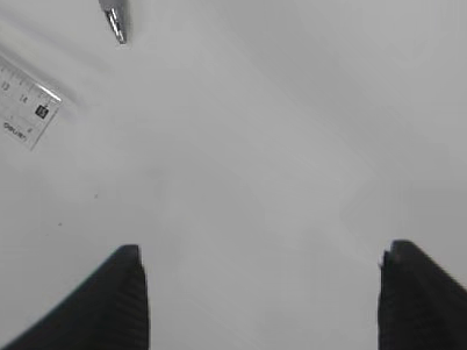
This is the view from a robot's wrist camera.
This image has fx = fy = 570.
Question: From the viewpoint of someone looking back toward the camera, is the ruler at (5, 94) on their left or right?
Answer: right

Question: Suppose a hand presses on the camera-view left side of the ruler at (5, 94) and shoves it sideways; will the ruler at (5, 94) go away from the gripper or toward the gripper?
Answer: toward the gripper

